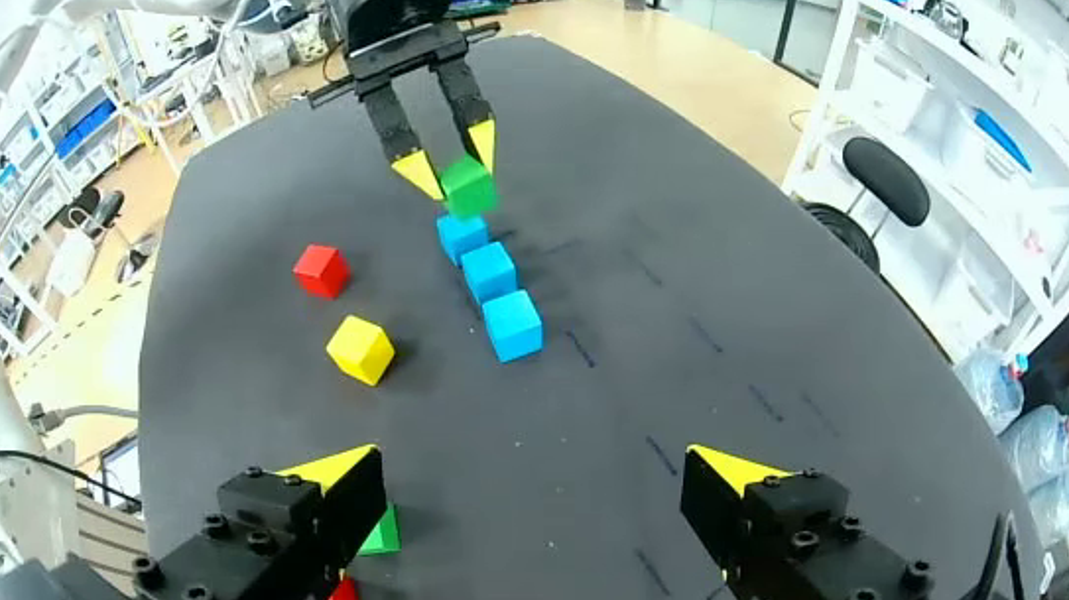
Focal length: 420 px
Does the blue cube @ <516, 329> measure under 6 centimetres across? (Y/N)
=> Y
Which horizontal direction must the red cube @ <323, 272> itself travel to be centred in the picture?
=> right
Where is the blue cube @ <516, 329> relative to the red cube @ <323, 272> in the image, left or right?
=> right
